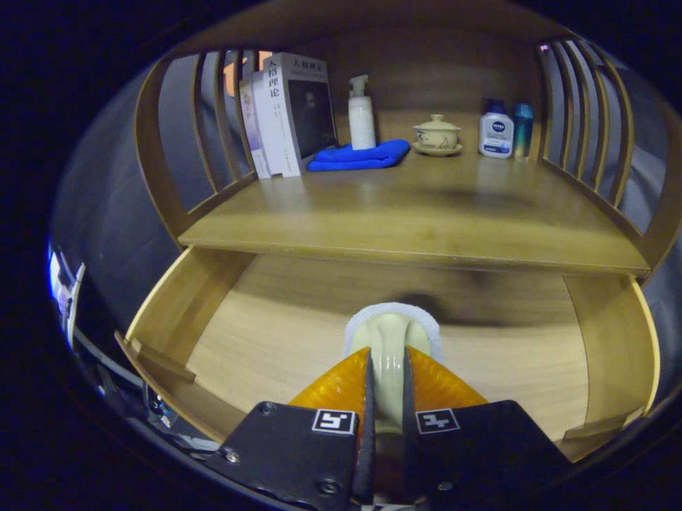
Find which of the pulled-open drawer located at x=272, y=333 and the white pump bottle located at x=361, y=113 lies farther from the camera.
It would be the white pump bottle.
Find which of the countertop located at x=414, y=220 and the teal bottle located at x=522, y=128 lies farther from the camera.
It would be the teal bottle.
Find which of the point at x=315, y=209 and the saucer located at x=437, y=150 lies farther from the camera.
It would be the saucer located at x=437, y=150.
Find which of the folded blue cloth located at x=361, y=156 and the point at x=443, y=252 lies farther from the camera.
It would be the folded blue cloth located at x=361, y=156.
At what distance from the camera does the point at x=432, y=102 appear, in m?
0.300 m or so.
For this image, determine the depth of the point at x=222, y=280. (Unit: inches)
Depth: 12.5 in.
